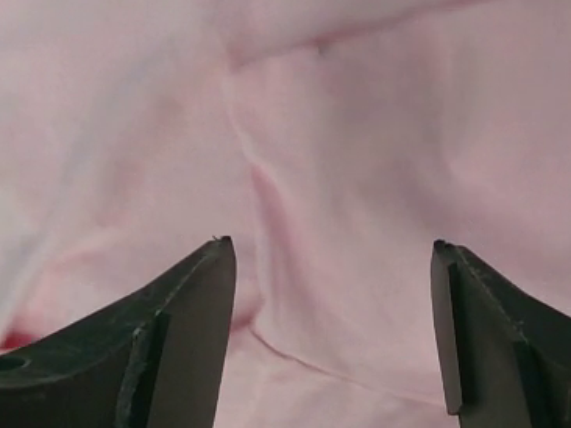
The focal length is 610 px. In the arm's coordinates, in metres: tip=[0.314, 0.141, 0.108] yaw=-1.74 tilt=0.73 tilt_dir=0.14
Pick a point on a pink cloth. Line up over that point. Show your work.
Pink cloth: pixel (337, 39)
Going straight down, the gripper lands at: (396, 191)
Gap right in the image ~ -0.024 m
Gap up in the image ~ 0.056 m
Image right, in the arm's axes = (cos(yaw), sin(yaw)) = (cos(-1.74), sin(-1.74)) = (-0.168, -0.986)
Image up, in the arm's axes = (-sin(yaw), cos(yaw)) = (0.986, -0.168)
Move = gap right * image right + gap up * image up = -0.024 * (-0.168, -0.986) + 0.056 * (0.986, -0.168) = (0.059, 0.014) m
Goal = tip + move = (0.314, 0.141) + (0.059, 0.014) = (0.373, 0.155) m
Length of the move = sqrt(0.059**2 + 0.014**2) = 0.061 m
Lined up to begin with (within 0.02 m)? 0.061 >= 0.02, so no
